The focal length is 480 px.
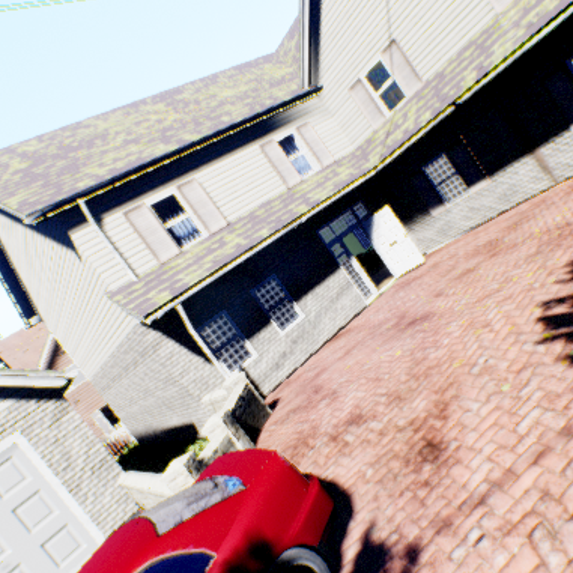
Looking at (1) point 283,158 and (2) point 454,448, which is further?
(1) point 283,158

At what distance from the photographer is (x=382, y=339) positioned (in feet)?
32.0

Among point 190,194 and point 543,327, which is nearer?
point 543,327

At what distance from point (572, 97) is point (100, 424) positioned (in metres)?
34.9

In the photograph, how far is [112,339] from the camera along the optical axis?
1449 centimetres

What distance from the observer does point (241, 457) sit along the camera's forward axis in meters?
4.79

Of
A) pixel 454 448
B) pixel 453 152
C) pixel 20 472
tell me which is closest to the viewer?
pixel 454 448

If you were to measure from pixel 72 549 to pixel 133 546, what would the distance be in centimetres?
777

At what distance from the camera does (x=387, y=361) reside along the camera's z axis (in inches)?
311

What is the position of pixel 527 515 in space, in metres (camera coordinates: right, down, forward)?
(1.76, 1.67, 3.37)

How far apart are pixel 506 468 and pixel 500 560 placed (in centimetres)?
82

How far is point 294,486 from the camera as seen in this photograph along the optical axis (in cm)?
417

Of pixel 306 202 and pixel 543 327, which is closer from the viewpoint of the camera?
pixel 543 327

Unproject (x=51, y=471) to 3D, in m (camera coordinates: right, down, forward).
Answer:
(-5.00, 3.97, 10.19)

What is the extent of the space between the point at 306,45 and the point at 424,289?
30.8 ft

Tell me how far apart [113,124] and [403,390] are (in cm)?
1517

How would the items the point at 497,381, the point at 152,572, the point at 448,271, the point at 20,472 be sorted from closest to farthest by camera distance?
1. the point at 152,572
2. the point at 497,381
3. the point at 20,472
4. the point at 448,271

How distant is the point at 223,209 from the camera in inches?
559

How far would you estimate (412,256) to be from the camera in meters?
16.0

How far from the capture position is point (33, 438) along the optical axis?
1024cm

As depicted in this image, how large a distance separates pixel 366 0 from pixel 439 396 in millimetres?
13154

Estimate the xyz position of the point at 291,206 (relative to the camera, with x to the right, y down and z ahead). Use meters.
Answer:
(0.16, -2.32, 14.38)

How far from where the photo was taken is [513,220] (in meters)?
12.8
